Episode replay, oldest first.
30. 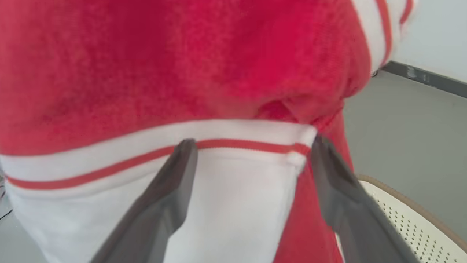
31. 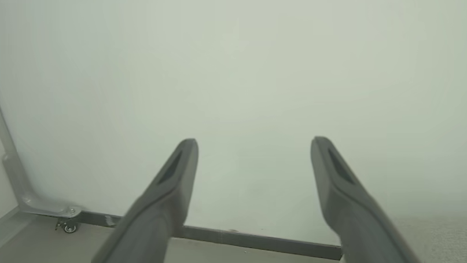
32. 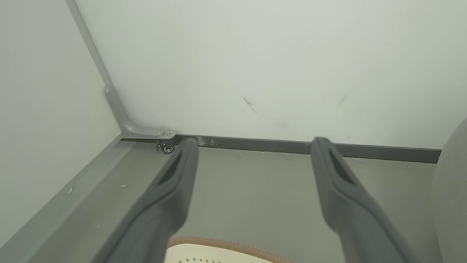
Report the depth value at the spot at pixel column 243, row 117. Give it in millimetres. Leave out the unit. 960
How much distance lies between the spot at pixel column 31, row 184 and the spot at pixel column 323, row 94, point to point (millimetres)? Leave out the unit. 865
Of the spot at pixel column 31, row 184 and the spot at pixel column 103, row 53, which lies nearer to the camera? spot at pixel column 31, row 184
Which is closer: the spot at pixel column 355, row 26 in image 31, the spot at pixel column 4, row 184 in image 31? spot at pixel column 355, row 26 in image 31
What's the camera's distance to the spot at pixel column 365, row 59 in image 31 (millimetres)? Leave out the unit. 586
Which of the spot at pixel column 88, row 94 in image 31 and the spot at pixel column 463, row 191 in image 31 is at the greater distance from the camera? spot at pixel column 88, row 94 in image 31
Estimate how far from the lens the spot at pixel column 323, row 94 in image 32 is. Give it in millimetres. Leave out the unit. 818
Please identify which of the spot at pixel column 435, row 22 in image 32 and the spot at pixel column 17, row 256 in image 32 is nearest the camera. spot at pixel column 435, row 22 in image 32
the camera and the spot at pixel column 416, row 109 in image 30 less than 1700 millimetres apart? yes
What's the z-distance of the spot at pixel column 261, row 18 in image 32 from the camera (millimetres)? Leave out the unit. 763
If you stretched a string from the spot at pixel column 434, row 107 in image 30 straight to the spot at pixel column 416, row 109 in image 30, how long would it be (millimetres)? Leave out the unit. 52
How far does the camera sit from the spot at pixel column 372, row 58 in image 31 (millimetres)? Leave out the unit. 582
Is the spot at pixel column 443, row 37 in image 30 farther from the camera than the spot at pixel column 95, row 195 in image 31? no
